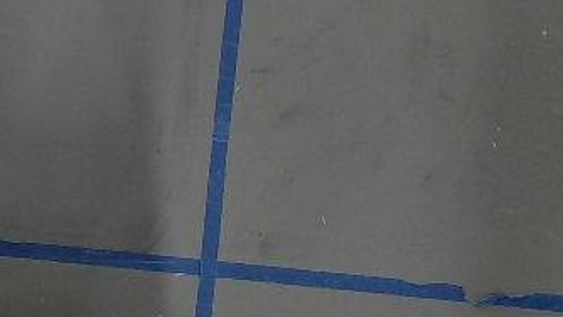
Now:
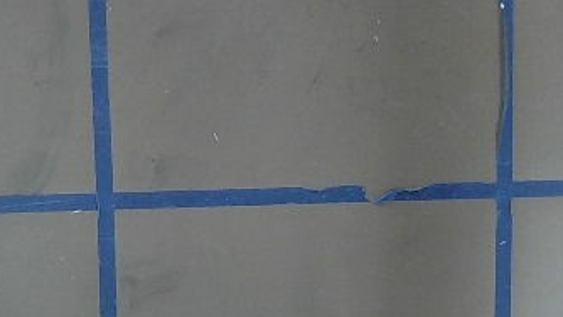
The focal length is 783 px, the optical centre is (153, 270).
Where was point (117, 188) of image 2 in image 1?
[221, 257]
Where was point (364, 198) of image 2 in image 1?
[464, 298]
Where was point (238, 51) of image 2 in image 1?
[356, 141]
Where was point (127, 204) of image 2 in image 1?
[228, 274]
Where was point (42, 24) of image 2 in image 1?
[172, 95]
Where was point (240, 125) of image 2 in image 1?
[348, 212]
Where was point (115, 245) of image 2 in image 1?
[212, 311]
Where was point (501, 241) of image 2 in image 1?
out of view
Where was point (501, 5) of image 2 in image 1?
out of view
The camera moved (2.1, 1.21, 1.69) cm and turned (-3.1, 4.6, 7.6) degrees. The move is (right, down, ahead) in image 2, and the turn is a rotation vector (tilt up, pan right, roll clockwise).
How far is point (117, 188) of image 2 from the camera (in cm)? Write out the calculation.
In image 1: (221, 257)
Lens distortion: small
Corrected for the turn = (221, 257) rotated by (3.1, -4.6, -7.6) degrees = (153, 210)
Disparity in x = 153 - 117 = 36 px
Pixels from centre = 153 - 153 = 0 px
Depth = (focal length * move right - pixels from centre * move ahead) / disparity = (783 * 2.1 - 0 * 1.69) / 36 = (1644.3 - 0) / 36 = 1644.3 / 36 = 45.7 cm
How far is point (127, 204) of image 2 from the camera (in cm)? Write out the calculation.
In image 1: (228, 274)
Lens distortion: small
Corrected for the turn = (228, 274) rotated by (3.1, -4.6, -7.6) degrees = (162, 226)
Disparity in x = 162 - 127 = 35 px
Pixels from centre = 162 - 153 = 9 px
Depth = (focal length * move right - pixels from centre * move ahead) / disparity = (783 * 2.1 - 9 * 1.69) / 35 = (1644.3 - 15.21) / 35 = 1629.09 / 35 = 46.5 cm
